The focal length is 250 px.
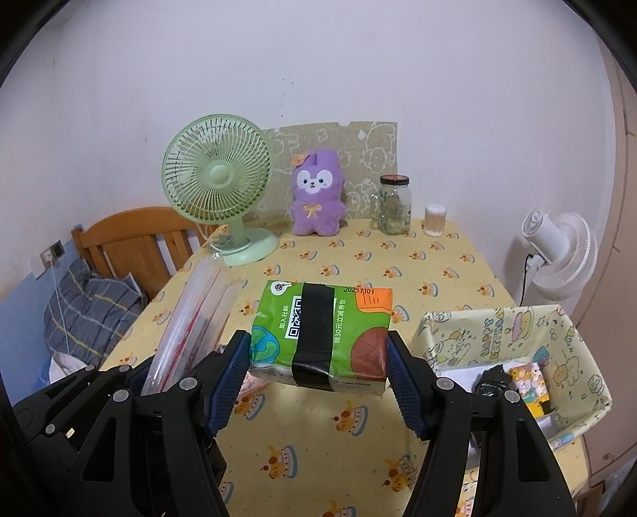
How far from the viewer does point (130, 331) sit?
13.83 inches

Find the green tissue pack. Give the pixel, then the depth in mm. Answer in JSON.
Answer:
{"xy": [323, 330], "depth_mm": 113}

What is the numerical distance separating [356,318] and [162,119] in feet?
2.74

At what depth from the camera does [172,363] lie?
0.10 m

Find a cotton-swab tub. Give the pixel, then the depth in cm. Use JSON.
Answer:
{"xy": [434, 220], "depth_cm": 53.7}

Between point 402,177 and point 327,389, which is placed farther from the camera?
point 402,177

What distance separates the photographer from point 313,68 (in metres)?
0.47

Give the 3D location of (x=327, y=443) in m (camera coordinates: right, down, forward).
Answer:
(0.011, 0.169, 0.200)

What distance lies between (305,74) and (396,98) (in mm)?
241

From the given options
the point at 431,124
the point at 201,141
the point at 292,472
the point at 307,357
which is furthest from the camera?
the point at 431,124

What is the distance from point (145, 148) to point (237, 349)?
0.87 m

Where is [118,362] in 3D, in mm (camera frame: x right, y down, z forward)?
(-324, 148, 285)

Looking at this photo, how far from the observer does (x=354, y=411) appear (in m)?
0.23

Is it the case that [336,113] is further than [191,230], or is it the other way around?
[191,230]

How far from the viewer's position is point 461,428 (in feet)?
0.17

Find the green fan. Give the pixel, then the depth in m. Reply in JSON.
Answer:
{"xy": [219, 187], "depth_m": 0.390}

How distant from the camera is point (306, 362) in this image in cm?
10.5

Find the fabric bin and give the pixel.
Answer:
[565, 330]

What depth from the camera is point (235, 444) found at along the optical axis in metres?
0.20

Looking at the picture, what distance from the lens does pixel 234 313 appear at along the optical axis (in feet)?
1.26

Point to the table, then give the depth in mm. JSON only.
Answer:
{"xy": [438, 255], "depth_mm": 478}

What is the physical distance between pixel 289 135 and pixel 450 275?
0.52 metres
